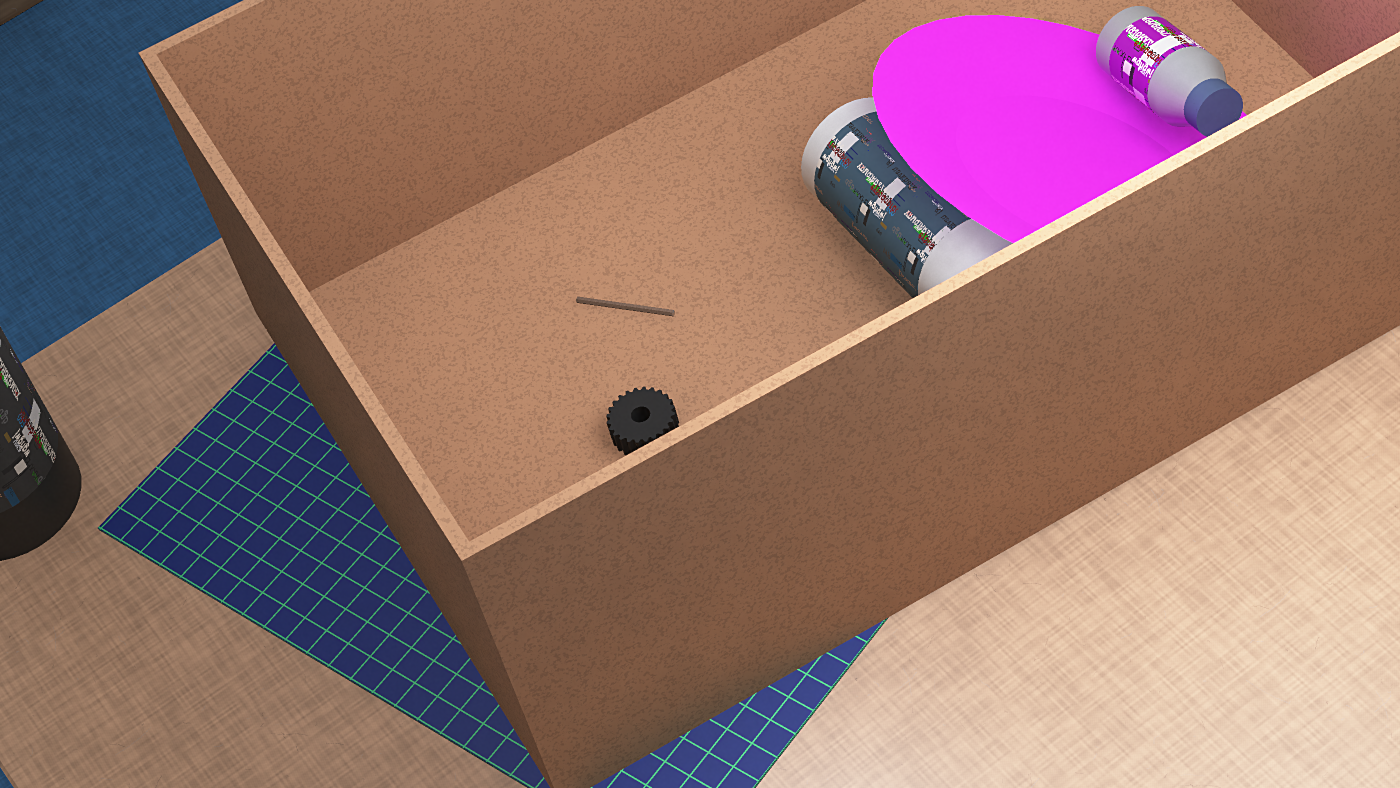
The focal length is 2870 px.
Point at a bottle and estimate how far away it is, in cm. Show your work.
Pixel: (1167, 71)
Edge pixels: (1146, 105), (1195, 42)
Span in pixels = √((1195 - 1146)² + (105 - 42)²) = 80 px
True span ≈ 4.4 cm
Depth = focal length × true span / span in pixels = 2870 × 4.4 / 80 = 157.9 cm
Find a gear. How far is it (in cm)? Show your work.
Pixel: (640, 418)
Edge pixels: (610, 432), (670, 399)
Span in pixels = √((670 - 610)² + (432 - 399)²) = 68 px
True span ≈ 3.8 cm
Depth = focal length × true span / span in pixels = 2870 × 3.8 / 68 = 160.4 cm
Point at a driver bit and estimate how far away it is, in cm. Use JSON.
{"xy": [625, 306], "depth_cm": 164.2}
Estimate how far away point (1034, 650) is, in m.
1.47
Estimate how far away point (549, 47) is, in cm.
165.9
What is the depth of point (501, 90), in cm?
166.3
